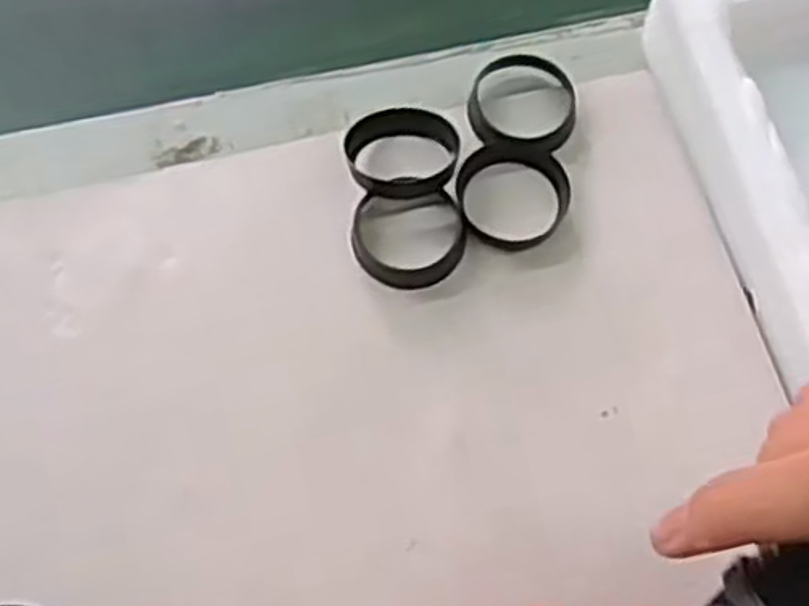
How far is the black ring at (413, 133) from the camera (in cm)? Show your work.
Edge pixels: (343, 149), (460, 149)
Physical size ~ 4.5 cm
Size in pixels = 460 - 343 = 117 px
Focal length ~ 1050 px
Depth = focal length * physical size / size in pixels = 1050 * 4.5 / 117 = 40.4 cm
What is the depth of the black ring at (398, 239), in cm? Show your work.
Edge pixels: (349, 239), (468, 239)
Physical size ~ 4.5 cm
Size in pixels = 468 - 349 = 119 px
Depth = focal length * physical size / size in pixels = 1050 * 4.5 / 119 = 39.7 cm
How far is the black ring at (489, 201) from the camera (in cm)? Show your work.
Edge pixels: (453, 194), (572, 194)
Physical size ~ 4.6 cm
Size in pixels = 572 - 453 = 119 px
Depth = focal length * physical size / size in pixels = 1050 * 4.6 / 119 = 40.6 cm
